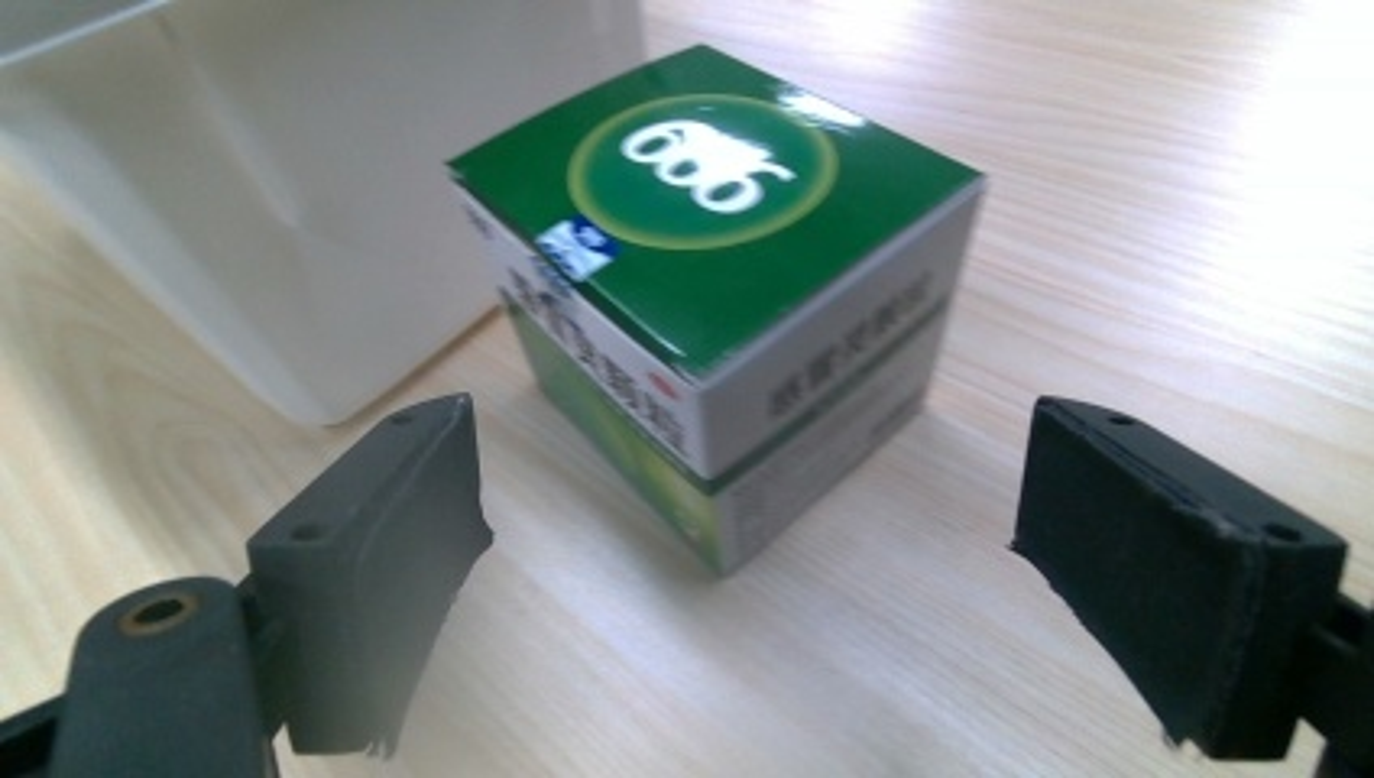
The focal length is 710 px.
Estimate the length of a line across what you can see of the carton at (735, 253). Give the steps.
Physical size ~ 11.2 cm
Endpoints: (591, 89), (893, 432)
Size in the image = sqrt((893 - 591)**2 + (432 - 89)**2) = 457 px
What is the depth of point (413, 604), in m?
0.078
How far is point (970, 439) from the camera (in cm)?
18.8
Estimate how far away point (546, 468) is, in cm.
19.4
